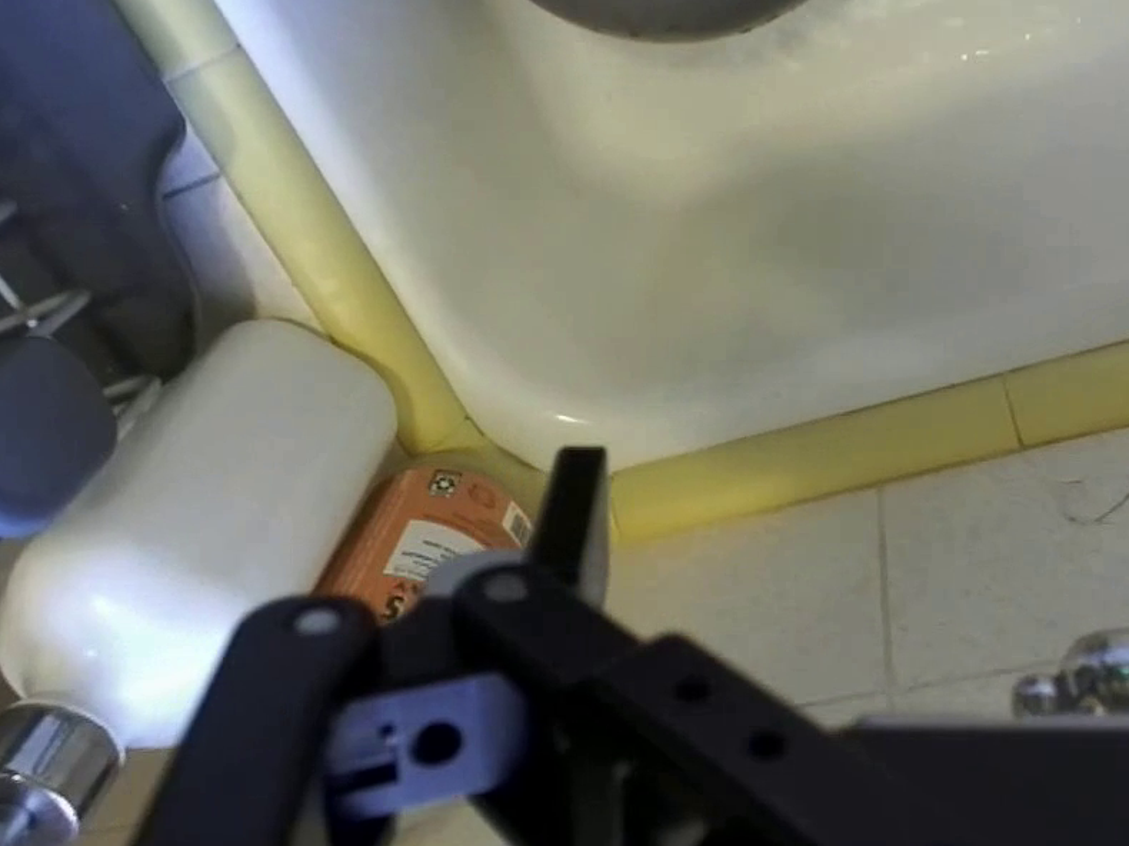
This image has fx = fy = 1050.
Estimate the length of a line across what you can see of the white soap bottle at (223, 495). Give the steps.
True span ≈ 13.9 cm
Opposite edges: (60, 704), (339, 349)
Span in pixels = √((339 - 60)² + (704 - 349)²) = 452 px
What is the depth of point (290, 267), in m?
0.355
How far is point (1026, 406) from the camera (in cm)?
35.9
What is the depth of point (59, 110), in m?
0.301
